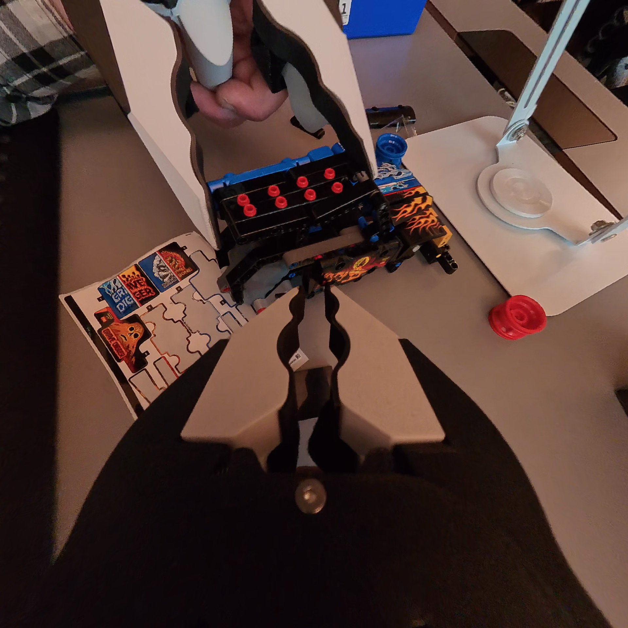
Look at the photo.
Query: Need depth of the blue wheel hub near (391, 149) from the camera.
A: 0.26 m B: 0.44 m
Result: A
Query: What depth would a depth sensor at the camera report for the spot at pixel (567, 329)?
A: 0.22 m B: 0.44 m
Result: A
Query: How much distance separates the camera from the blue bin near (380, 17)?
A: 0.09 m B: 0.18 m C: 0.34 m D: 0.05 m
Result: C
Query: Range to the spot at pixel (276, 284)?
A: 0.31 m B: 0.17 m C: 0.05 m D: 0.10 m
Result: B
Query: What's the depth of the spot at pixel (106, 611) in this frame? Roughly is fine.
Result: 0.04 m
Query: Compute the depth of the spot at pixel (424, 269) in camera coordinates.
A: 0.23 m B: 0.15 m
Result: A
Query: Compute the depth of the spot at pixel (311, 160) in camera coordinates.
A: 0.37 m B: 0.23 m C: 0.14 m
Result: C
